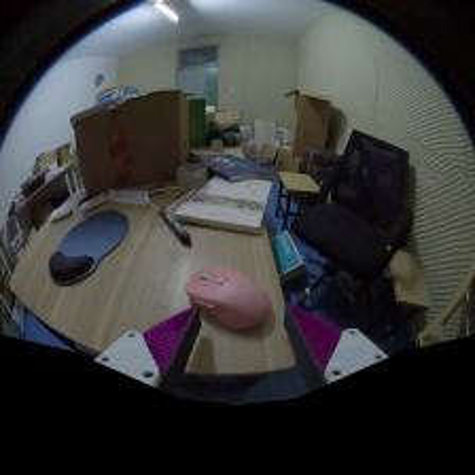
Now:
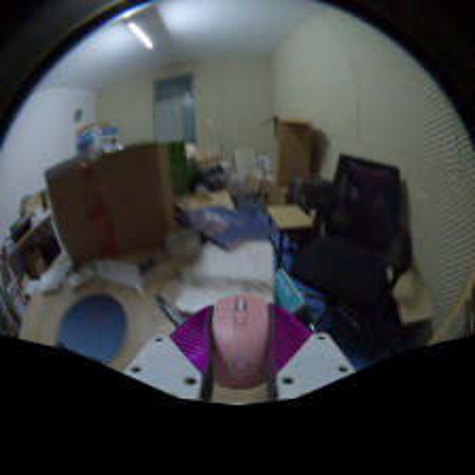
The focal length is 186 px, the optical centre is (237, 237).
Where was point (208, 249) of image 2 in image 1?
[214, 179]
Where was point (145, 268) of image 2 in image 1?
[154, 191]
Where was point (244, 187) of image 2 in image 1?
[261, 154]
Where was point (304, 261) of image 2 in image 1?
[306, 219]
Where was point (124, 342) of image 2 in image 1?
[121, 242]
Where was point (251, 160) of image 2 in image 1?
[270, 129]
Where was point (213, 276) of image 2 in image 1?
[213, 196]
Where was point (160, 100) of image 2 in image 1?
[183, 67]
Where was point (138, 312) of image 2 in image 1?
[141, 221]
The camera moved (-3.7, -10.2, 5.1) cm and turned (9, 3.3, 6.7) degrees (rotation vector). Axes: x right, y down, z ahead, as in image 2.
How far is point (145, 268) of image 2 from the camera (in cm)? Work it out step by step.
Same point in image 1: (154, 191)
Lens distortion: too large to triangulate
Depth by eye ≈ 42.3 cm
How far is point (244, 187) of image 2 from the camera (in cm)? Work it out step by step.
Same point in image 1: (261, 154)
Lens distortion: too large to triangulate
Depth by eye ≈ 300.2 cm
